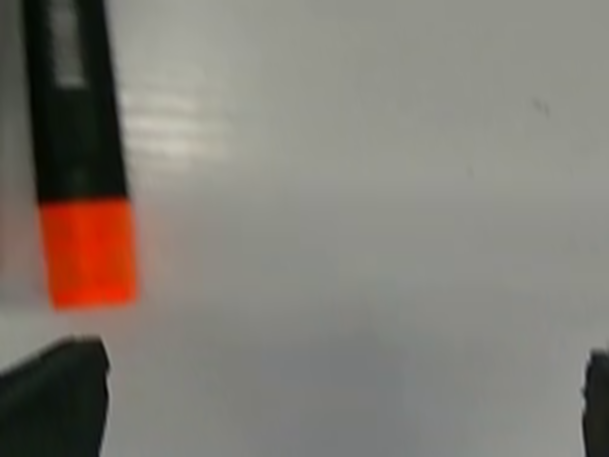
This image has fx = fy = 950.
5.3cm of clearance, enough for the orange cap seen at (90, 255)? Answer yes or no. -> yes
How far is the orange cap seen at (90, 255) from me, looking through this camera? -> about 28.7cm
